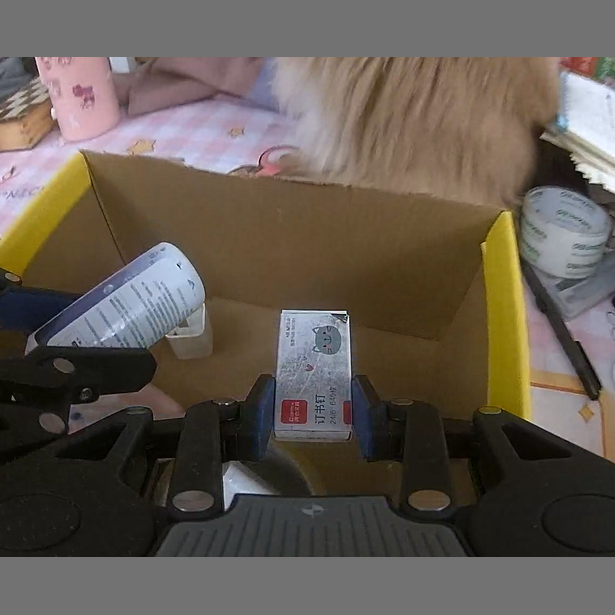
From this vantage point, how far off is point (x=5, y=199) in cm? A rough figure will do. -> Depth: 36 cm.
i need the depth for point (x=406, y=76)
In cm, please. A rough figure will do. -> It's roughly 25 cm from the lens.
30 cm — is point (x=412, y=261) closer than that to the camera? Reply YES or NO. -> YES.
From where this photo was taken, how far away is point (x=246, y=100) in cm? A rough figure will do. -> Maybe 45 cm.
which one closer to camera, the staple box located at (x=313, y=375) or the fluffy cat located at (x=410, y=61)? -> Pretty sure it's the staple box.
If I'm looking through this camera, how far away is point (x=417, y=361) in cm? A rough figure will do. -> Roughly 26 cm from the viewpoint.
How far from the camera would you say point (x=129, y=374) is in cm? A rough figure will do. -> Depth: 14 cm.
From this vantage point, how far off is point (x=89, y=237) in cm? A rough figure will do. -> 23 cm or so.
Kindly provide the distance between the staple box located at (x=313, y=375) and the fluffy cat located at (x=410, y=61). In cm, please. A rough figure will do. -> It's about 23 cm.
